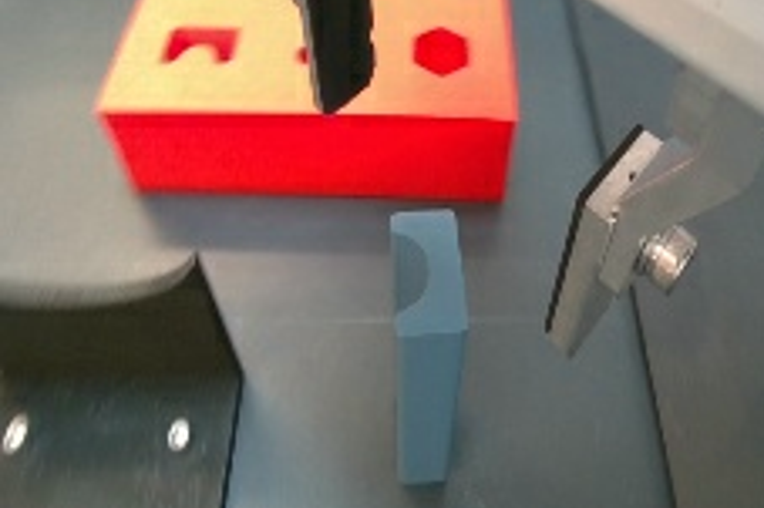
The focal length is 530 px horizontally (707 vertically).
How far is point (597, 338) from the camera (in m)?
0.28
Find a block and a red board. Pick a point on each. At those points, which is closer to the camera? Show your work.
Block: at (432, 324), depth ≈ 16.6 cm
Red board: at (206, 89), depth ≈ 28.9 cm
Compare the depths: 16.6 < 28.9
Answer: block
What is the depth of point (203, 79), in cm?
29.3
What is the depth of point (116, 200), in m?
0.32
